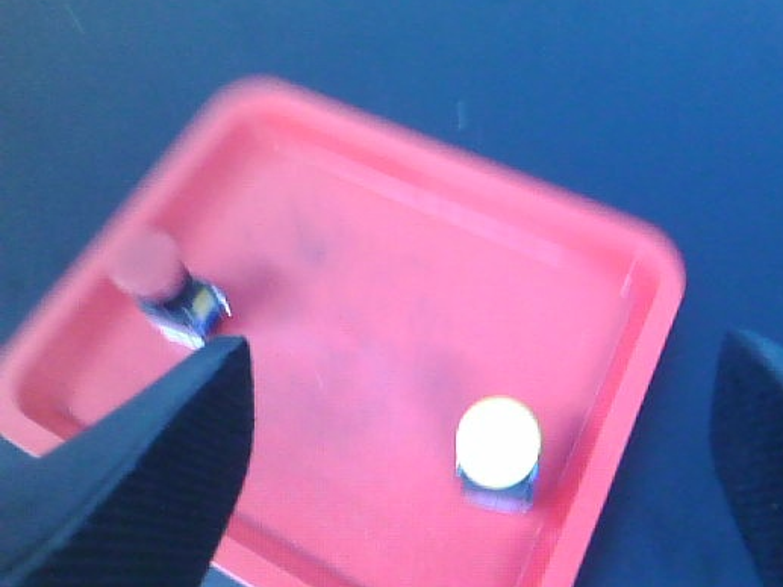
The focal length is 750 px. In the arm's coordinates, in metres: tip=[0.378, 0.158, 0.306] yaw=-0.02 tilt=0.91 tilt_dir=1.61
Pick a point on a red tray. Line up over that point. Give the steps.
Red tray: pixel (409, 279)
Where the gripper would land: (509, 568)
Offset right in the image ≈ -0.062 m
Offset up in the image ≈ 0.164 m
Image right, in the arm's axes = (cos(yaw), sin(yaw)) = (cos(-0.02), sin(-0.02)) = (1.000, -0.020)
Image up, in the arm's axes = (-sin(yaw), cos(yaw)) = (0.020, 1.000)
Move = offset right × image right + offset up × image up = -0.062 × (1.000, -0.020) + 0.164 × (0.020, 1.000) = (-0.059, 0.165) m
New position = tip + move = (0.378, 0.158) + (-0.059, 0.165) = (0.319, 0.323) m
Length of the move = √((-0.059)² + 0.165²) = 0.175 m
Lined up before the move (within 0.02 m)? 0.175 ≥ 0.02, so no
